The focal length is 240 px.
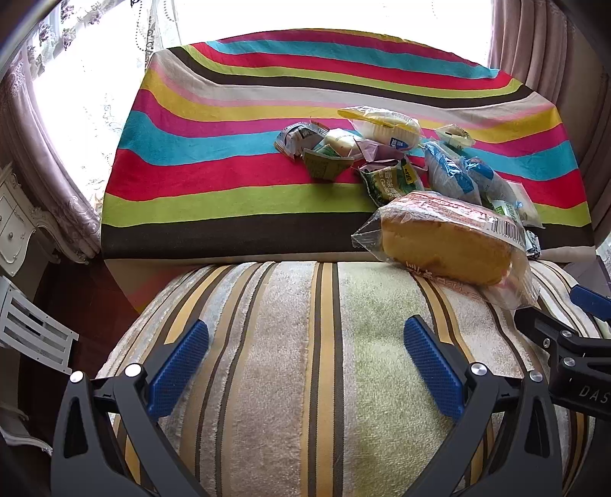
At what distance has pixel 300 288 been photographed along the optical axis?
13.8cm

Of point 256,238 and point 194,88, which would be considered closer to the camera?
point 256,238

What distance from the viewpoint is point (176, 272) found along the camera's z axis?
21.1 centimetres

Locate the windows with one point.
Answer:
(313, 15)

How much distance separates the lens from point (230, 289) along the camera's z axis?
0.478 ft

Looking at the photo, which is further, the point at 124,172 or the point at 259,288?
the point at 124,172

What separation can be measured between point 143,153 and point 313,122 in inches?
9.80

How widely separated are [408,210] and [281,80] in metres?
0.442

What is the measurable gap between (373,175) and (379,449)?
7.96 inches

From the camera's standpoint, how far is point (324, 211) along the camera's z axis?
0.716 ft

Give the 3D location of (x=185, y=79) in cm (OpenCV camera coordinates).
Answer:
(-22.9, -33.0, 30.7)

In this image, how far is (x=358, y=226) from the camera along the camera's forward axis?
207 millimetres

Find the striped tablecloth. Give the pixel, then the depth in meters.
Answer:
(229, 168), 0.267 meters

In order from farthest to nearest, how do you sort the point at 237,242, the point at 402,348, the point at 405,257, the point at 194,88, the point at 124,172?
the point at 194,88
the point at 124,172
the point at 237,242
the point at 405,257
the point at 402,348

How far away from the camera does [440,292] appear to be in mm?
129

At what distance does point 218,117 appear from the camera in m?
0.338

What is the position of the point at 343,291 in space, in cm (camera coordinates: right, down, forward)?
(2.1, 2.2, 13.3)

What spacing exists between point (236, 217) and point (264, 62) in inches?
18.02

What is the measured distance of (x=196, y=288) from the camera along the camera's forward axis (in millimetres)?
156
